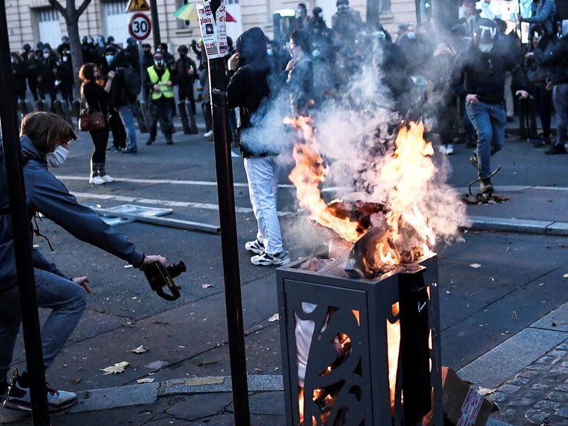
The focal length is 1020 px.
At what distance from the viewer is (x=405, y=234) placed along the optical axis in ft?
13.5

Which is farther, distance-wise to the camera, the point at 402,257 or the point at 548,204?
the point at 548,204

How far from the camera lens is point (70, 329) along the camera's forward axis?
18.2 feet

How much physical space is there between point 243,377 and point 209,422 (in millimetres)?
619

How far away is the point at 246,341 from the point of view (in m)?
6.70

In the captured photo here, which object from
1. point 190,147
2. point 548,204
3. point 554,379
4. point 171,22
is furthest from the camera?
point 171,22

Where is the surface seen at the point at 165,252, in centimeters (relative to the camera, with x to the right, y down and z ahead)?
(-112, 38, 977)

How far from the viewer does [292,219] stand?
10.6m

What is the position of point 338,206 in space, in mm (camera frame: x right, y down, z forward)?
(229, -27, 4237)

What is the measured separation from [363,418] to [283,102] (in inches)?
232

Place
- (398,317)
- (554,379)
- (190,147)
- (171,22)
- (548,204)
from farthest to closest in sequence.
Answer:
(171,22) → (190,147) → (548,204) → (554,379) → (398,317)

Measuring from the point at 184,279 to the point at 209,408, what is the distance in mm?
3378

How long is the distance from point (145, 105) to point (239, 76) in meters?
13.0

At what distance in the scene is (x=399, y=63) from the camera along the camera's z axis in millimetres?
12715

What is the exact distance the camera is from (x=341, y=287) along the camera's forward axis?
379 centimetres

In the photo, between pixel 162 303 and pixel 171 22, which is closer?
pixel 162 303

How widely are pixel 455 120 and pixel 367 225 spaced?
1164cm

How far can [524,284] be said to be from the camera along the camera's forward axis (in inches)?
300

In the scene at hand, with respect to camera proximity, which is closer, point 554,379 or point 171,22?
point 554,379

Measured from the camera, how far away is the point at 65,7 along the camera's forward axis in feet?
121

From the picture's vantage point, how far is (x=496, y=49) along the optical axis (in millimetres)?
10921

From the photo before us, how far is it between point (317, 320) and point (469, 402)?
1.14 m

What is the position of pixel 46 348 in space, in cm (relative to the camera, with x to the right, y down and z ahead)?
(-126, 72, 549)
